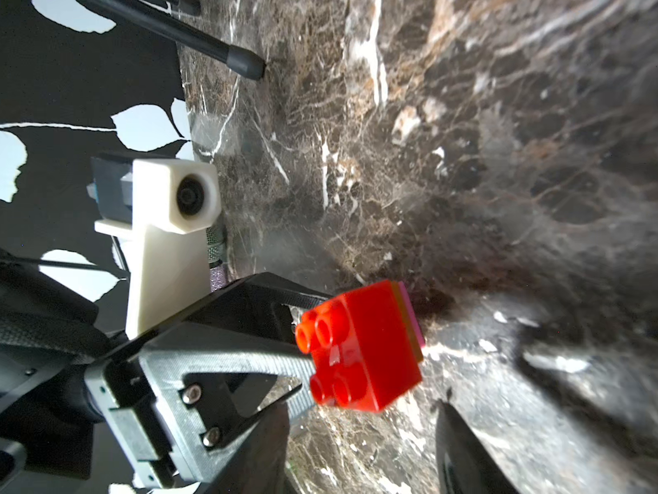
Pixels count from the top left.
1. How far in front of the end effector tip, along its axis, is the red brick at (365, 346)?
approximately 0.9 centimeters
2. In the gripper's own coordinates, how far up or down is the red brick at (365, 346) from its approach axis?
1.9 centimeters up
